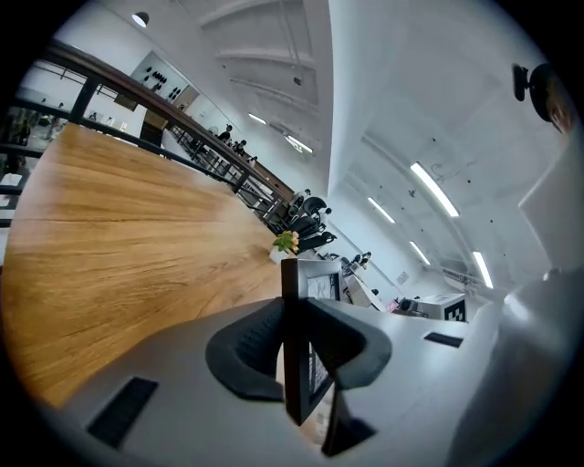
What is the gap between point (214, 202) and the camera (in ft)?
1.89

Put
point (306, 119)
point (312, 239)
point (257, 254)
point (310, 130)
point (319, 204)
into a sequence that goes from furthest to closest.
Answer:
point (310, 130), point (306, 119), point (312, 239), point (319, 204), point (257, 254)

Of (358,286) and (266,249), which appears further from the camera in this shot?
(358,286)

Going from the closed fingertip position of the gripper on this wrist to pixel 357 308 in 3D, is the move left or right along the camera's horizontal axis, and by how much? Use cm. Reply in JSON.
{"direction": "right", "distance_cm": 3.3}

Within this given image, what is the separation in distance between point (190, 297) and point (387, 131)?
3747 millimetres

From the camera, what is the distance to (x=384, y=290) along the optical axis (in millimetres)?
4983

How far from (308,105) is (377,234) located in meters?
5.08

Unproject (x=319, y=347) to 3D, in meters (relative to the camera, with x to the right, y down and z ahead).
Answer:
(0.019, 0.079, 0.077)

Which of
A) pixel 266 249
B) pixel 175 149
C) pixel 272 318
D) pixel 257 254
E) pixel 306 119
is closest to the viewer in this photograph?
pixel 272 318

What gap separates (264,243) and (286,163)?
5371mm

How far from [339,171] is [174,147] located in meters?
4.80

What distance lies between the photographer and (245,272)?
1.203 ft

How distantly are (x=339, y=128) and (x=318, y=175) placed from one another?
3473 millimetres

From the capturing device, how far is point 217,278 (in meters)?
0.27

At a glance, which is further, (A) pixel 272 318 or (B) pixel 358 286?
(B) pixel 358 286

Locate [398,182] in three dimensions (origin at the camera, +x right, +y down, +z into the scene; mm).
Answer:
(2954, -1376, 3163)

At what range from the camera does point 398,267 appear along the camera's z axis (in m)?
4.85

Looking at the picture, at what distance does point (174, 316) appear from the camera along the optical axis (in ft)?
0.48

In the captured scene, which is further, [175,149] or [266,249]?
[175,149]

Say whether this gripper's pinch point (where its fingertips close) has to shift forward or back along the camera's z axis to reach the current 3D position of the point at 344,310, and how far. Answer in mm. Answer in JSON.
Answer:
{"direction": "back", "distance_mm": 34}

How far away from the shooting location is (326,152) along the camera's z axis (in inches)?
93.17

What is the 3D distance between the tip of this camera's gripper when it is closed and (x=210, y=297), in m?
0.21

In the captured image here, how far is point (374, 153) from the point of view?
9.760 feet

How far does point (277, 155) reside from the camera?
5214mm

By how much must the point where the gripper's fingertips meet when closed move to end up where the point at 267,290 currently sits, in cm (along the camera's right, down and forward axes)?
(-7.9, 11.7, 26.8)

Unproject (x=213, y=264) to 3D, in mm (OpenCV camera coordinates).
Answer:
(-185, 78, 296)

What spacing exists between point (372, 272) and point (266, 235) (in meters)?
5.76
